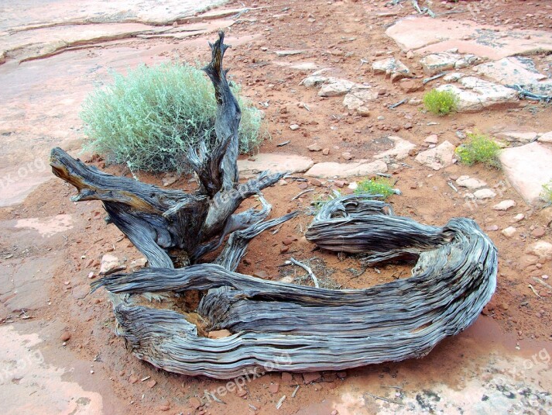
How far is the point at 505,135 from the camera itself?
4306mm

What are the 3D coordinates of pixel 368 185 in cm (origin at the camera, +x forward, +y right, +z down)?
(377, 70, -17)

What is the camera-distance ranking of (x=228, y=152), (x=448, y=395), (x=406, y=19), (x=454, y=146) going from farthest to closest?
1. (x=406, y=19)
2. (x=454, y=146)
3. (x=228, y=152)
4. (x=448, y=395)

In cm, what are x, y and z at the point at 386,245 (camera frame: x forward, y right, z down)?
(319, 72, 25)

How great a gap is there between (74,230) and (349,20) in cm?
573

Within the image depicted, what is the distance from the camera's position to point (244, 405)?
2.35 metres

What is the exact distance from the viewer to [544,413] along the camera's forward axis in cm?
218

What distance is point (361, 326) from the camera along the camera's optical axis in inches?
96.9

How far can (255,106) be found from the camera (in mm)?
5536

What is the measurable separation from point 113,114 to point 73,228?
1.18 metres

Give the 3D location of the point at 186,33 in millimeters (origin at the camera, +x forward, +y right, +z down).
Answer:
(8510, -1551, -3018)

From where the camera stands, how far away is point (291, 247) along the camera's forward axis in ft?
11.2

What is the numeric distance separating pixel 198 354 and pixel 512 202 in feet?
8.15

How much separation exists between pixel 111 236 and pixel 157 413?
1.74 meters

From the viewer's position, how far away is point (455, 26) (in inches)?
261

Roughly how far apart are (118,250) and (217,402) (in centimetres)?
160

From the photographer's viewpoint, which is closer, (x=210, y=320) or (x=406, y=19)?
(x=210, y=320)

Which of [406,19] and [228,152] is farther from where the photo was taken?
[406,19]

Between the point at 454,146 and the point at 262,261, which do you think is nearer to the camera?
the point at 262,261

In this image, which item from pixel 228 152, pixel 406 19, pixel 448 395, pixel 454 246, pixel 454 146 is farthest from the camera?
pixel 406 19

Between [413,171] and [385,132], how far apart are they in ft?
2.66

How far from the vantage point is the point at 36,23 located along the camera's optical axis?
9789 mm

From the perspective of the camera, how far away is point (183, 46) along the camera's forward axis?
792 cm
